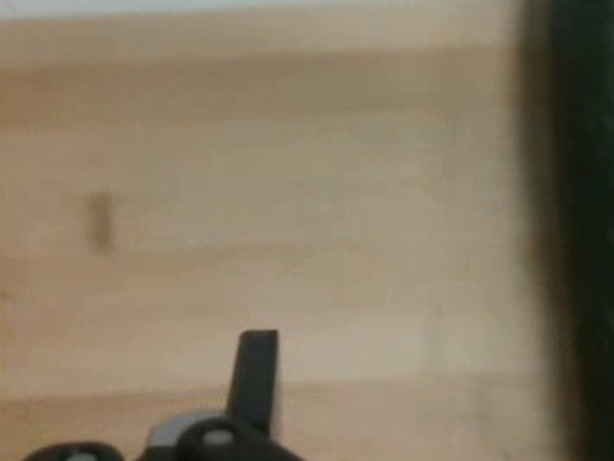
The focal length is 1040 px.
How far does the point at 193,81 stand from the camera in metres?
0.372

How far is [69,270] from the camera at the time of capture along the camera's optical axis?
0.361m

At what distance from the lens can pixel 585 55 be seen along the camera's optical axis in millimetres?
339

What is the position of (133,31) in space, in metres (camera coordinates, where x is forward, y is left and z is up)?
(0.376, 0.063, 0.072)

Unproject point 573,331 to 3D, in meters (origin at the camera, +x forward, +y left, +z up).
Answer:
(0.347, -0.089, -0.033)

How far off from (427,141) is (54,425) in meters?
0.158

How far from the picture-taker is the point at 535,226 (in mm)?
357

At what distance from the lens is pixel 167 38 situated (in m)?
0.375

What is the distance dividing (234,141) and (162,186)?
30 mm

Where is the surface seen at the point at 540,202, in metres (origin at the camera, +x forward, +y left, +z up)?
(0.359, -0.081, 0.010)

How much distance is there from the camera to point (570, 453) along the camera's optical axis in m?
0.345

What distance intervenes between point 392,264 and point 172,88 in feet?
0.330

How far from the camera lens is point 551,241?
356mm

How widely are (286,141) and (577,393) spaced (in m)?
0.130

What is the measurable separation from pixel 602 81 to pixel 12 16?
0.223 metres

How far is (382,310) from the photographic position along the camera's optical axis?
1.165 ft

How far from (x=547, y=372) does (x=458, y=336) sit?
3.2 cm

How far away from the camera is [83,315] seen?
1.175ft
